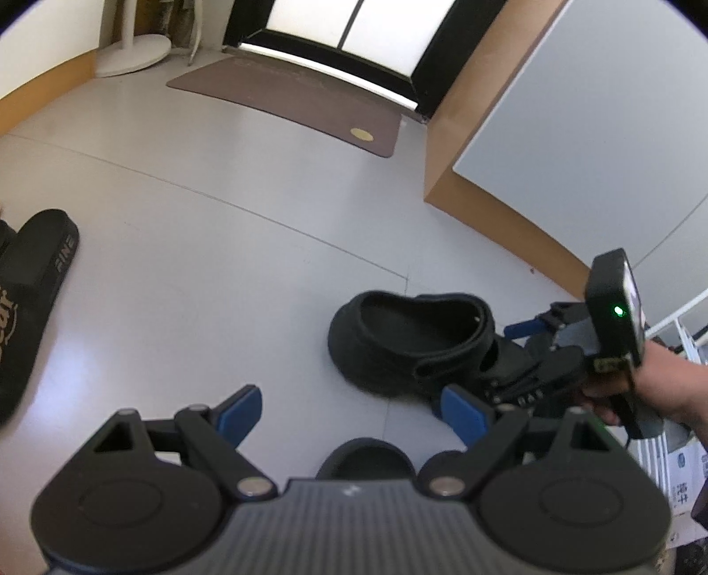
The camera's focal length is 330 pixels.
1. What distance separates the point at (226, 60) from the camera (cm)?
approx. 73.6 cm
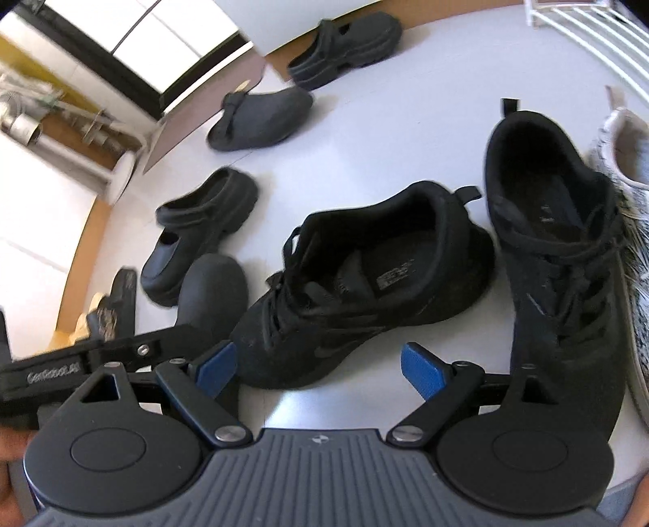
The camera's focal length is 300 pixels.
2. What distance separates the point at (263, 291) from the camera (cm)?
approx. 39.0 cm
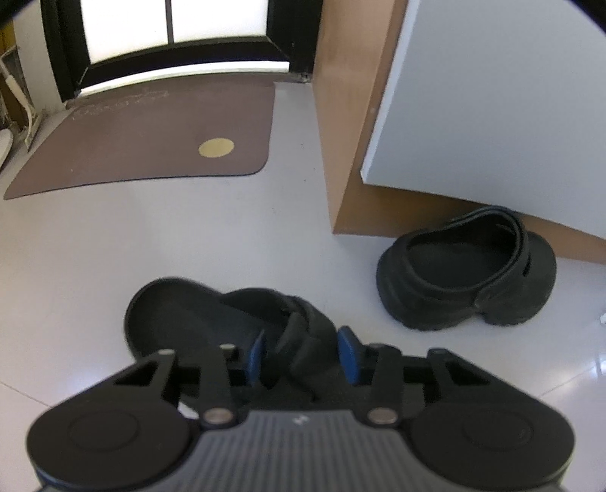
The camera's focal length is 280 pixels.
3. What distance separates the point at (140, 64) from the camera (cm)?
approx. 49.4 cm
